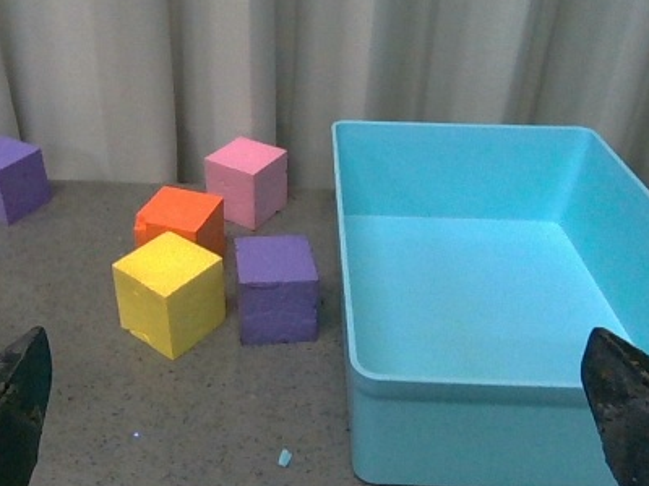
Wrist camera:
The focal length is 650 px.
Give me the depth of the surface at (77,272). I'd say 556 millimetres.
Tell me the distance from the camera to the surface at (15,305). 513 millimetres, roughly.
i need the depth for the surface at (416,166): About 636 millimetres from the camera.
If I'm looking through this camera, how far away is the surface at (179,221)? It's roughly 518 millimetres from the lens.
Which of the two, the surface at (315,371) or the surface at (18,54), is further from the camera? The more distant is the surface at (18,54).
